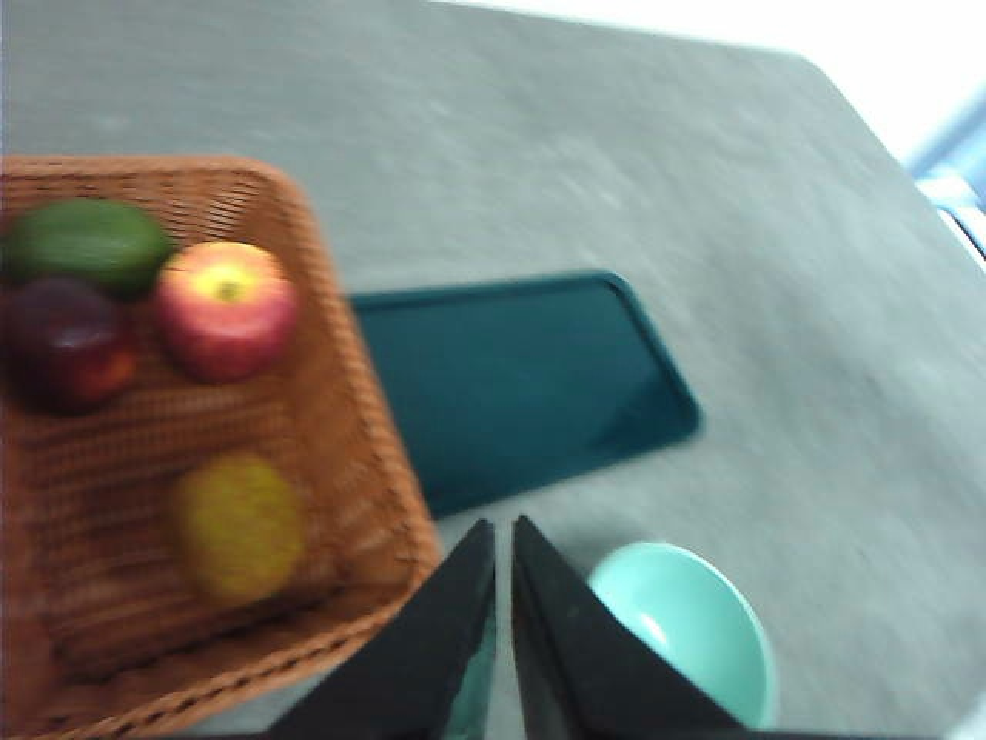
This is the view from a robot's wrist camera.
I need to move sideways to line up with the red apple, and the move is 14.1 centimeters to the left.
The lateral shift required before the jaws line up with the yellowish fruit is 12.0 centimeters to the left.
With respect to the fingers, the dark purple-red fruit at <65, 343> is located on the left.
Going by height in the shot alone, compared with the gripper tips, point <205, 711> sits lower.
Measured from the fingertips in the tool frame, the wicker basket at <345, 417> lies 8.6 centimeters to the left, 8.3 centimeters down and 23.6 centimeters forward.
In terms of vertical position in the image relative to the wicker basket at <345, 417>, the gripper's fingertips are further down.
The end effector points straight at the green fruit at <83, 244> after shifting 21.0 centimeters to the left and 0.8 centimeters up.
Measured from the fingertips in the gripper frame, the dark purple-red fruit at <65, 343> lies 20.1 centimeters to the left, 2.9 centimeters down and 19.9 centimeters forward.
